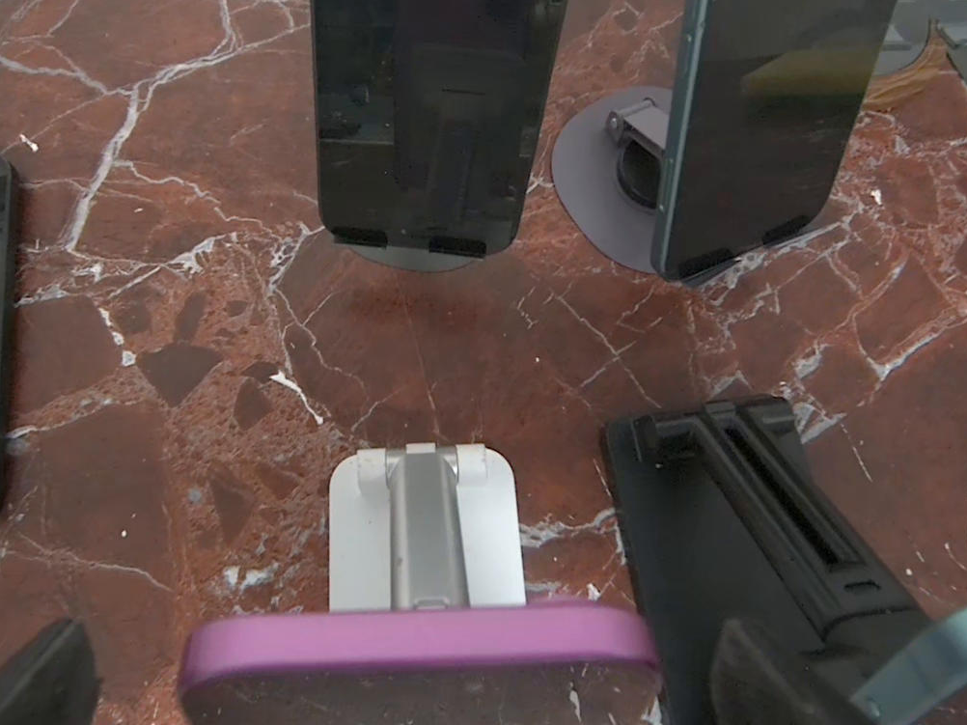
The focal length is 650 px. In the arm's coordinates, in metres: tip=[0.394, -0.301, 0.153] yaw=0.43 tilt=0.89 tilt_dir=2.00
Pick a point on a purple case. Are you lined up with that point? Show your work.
Purple case: pixel (415, 724)
Going straight down, the gripper lands at: (400, 666)
Offset right in the image ≈ 0.003 m
Offset up in the image ≈ -0.009 m
Image right, in the arm's axes = (cos(yaw), sin(yaw)) = (cos(0.43), sin(0.43)) = (0.909, 0.417)
Image up, in the arm's axes = (-sin(yaw), cos(yaw)) = (-0.417, 0.909)
Move = offset right · image right + offset up · image up = 0.003 · (0.909, 0.417) + (-0.009) · (-0.417, 0.909) = (0.006, -0.007) m
Goal = tip + move = (0.394, -0.301) + (0.006, -0.007) = (0.400, -0.308) m
Length of the move = √(0.006² + (-0.007)²) = 0.009 m
Lined up (within 0.02 m)? 0.009 < 0.02, so yes
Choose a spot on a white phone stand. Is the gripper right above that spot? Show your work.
White phone stand: pixel (425, 516)
Going straight down, the gripper lands at: (400, 666)
Offset right in the image ≈ 0.008 m
Offset up in the image ≈ 0.029 m
Image right, in the arm's axes = (cos(yaw), sin(yaw)) = (cos(0.43), sin(0.43)) = (0.909, 0.417)
Image up, in the arm's axes = (-sin(yaw), cos(yaw)) = (-0.417, 0.909)
Move = offset right · image right + offset up · image up = 0.008 · (0.909, 0.417) + 0.029 · (-0.417, 0.909) = (-0.005, 0.030) m
Goal = tip + move = (0.394, -0.301) + (-0.005, 0.030) = (0.389, -0.271) m
Length of the move = √((-0.005)² + 0.030²) = 0.030 m
Lined up (within 0.02 m)? 0.030 ≥ 0.02, so no
